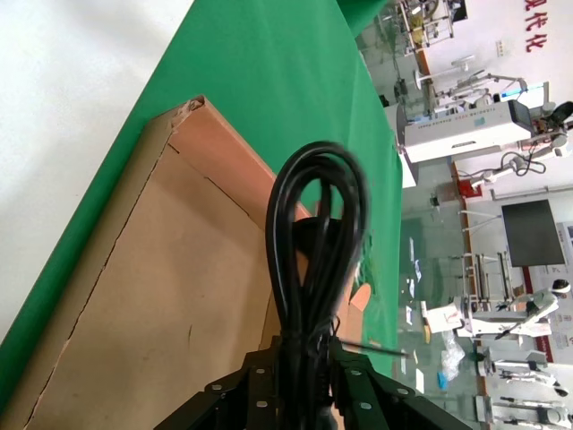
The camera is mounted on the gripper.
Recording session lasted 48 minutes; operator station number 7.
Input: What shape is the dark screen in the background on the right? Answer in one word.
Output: Rectangular
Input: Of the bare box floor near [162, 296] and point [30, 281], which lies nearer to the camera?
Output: point [30, 281]
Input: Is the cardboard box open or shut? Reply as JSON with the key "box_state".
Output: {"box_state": "open"}
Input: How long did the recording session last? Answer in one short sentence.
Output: The recording session lasted 48 minutes.
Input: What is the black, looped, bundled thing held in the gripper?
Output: A coiled cable
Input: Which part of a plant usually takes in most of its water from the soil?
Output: The roots
